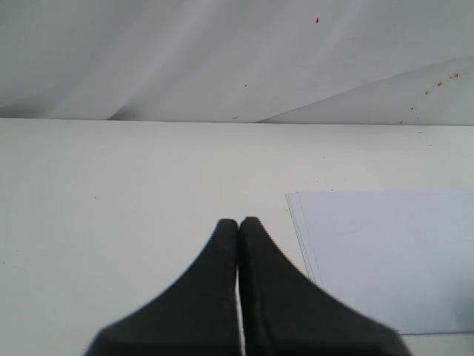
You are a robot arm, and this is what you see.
[request] the paper at column 390, row 252 less than 6 inches from the end effector fingertips
Return a boolean.
[reply] False
